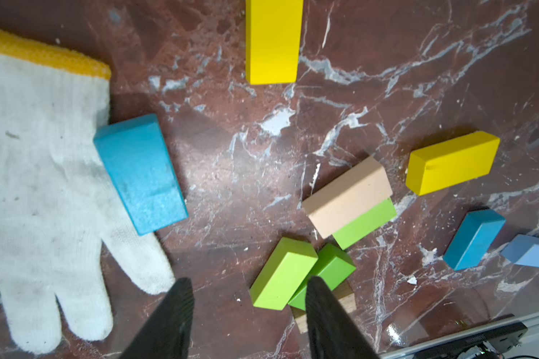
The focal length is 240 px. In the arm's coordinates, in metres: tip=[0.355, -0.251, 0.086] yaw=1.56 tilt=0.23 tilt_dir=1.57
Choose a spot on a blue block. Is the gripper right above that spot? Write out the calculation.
Blue block: pixel (131, 148)
Spot straight below the gripper: (223, 182)
Error right in the picture ≈ -0.045 m
Error up in the picture ≈ 0.036 m
Picture right, in the arm's axes = (cos(yaw), sin(yaw)) = (cos(1.56), sin(1.56)) = (0.011, 1.000)
Picture up, in the arm's axes = (-sin(yaw), cos(yaw)) = (-1.000, 0.011)
Move = error right * picture right + error up * picture up = -0.045 * (0.011, 1.000) + 0.036 * (-1.000, 0.011) = (-0.036, -0.045) m
Goal = tip + move = (0.355, -0.251) + (-0.036, -0.045) = (0.319, -0.296) m
Distance to move = sqrt((-0.036)^2 + (-0.045)^2) = 0.058 m
Lined up (within 0.02 m)? 0.058 >= 0.02, so no
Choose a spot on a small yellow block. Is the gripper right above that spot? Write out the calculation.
Small yellow block: pixel (454, 161)
Spot straight below the gripper: (223, 182)
Error right in the picture ≈ 0.164 m
Error up in the picture ≈ 0.004 m
Picture right, in the arm's axes = (cos(yaw), sin(yaw)) = (cos(1.56), sin(1.56)) = (0.011, 1.000)
Picture up, in the arm's axes = (-sin(yaw), cos(yaw)) = (-1.000, 0.011)
Move = error right * picture right + error up * picture up = 0.164 * (0.011, 1.000) + 0.004 * (-1.000, 0.011) = (-0.002, 0.164) m
Goal = tip + move = (0.355, -0.251) + (-0.002, 0.164) = (0.353, -0.087) m
Distance to move = sqrt((-0.002)^2 + 0.164^2) = 0.164 m
Lined up (within 0.02 m)? 0.164 >= 0.02, so no
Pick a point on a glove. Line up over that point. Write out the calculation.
Glove: pixel (13, 208)
Spot straight below the gripper: (223, 182)
Error right in the picture ≈ -0.114 m
Error up in the picture ≈ 0.004 m
Picture right, in the arm's axes = (cos(yaw), sin(yaw)) = (cos(1.56), sin(1.56)) = (0.011, 1.000)
Picture up, in the arm's axes = (-sin(yaw), cos(yaw)) = (-1.000, 0.011)
Move = error right * picture right + error up * picture up = -0.114 * (0.011, 1.000) + 0.004 * (-1.000, 0.011) = (-0.005, -0.114) m
Goal = tip + move = (0.355, -0.251) + (-0.005, -0.114) = (0.350, -0.365) m
Distance to move = sqrt((-0.005)^2 + (-0.114)^2) = 0.114 m
Lined up before moving (within 0.02 m)? 0.114 >= 0.02, so no
